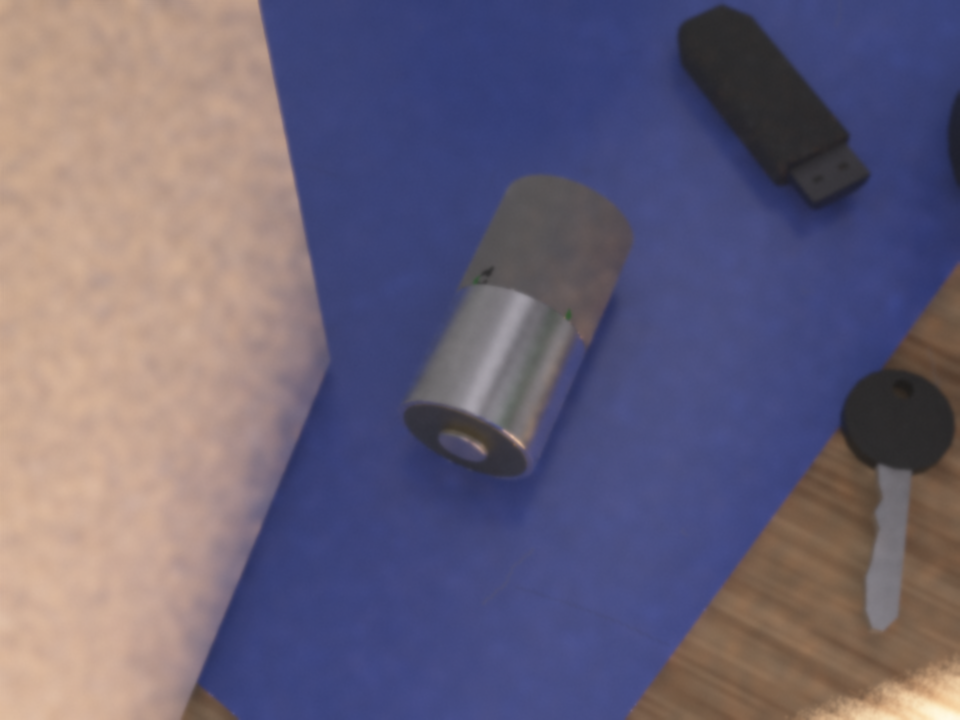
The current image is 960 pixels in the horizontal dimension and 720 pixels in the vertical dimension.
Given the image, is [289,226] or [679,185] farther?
[679,185]

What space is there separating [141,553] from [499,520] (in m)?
0.08

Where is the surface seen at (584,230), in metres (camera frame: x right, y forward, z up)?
(0.019, 0.242, 0.023)

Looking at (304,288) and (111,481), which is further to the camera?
(304,288)

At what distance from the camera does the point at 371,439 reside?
0.821ft

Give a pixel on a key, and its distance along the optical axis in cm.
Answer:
[894,458], 24.5 cm

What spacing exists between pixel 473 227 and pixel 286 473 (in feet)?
0.21

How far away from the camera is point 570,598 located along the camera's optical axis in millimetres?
237

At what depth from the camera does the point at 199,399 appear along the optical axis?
0.19 metres

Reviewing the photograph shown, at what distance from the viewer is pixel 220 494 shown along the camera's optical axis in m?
0.21

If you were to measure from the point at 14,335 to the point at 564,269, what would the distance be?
0.408ft

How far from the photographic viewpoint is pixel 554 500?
24.5cm

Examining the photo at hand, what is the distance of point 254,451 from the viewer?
8.72 inches

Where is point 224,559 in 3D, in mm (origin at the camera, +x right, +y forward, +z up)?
(-42, 223, -33)

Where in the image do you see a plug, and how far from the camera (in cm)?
[769, 106], 27.3 cm

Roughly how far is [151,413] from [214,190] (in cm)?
2.9

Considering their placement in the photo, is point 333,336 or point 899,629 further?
point 333,336

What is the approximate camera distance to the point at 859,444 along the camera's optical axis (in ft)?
0.81

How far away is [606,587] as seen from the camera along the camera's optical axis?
0.781 feet
